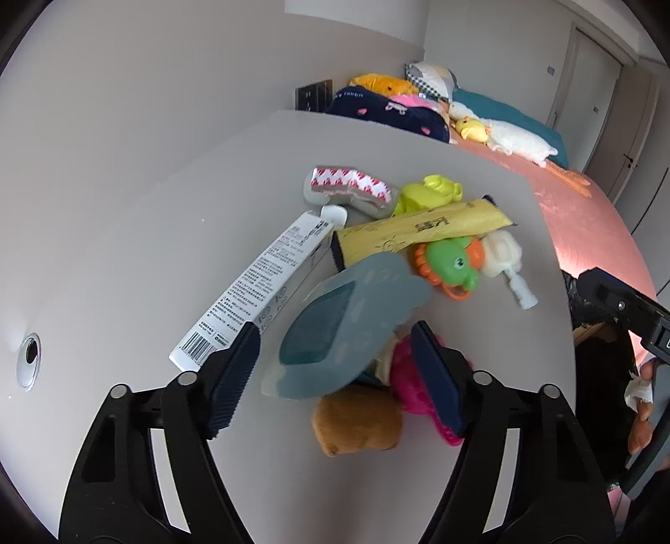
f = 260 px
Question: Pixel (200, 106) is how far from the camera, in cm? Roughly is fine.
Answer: 27 centimetres.

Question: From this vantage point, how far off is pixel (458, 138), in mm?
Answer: 1169 millimetres.

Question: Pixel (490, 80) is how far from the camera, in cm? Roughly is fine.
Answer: 184 centimetres.

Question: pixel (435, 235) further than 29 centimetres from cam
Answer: No.

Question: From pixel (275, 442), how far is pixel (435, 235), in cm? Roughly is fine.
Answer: 17 centimetres.

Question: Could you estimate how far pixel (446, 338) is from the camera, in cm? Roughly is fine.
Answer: 16 centimetres.

